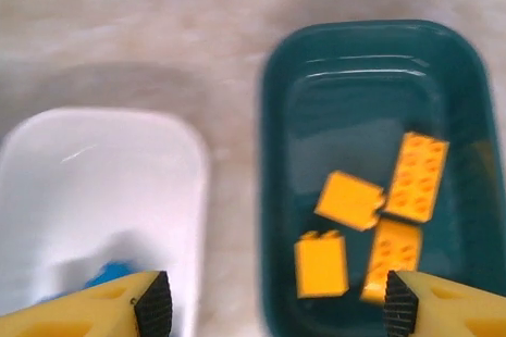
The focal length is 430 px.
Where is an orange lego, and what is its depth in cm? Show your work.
Location: (422, 153)
Edge pixels: (406, 217), (428, 137)
Apparent size = sqrt((428 - 406)^2 + (217 - 137)^2) = 83 px
Real size: about 6.6 cm
Distance = focal length * real size / apparent size = 430 * 6.6 / 83 = 34.2 cm
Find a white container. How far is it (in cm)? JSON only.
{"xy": [88, 186], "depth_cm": 37.0}
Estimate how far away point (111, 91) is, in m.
0.395
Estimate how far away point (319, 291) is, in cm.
30.6
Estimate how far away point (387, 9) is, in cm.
39.2
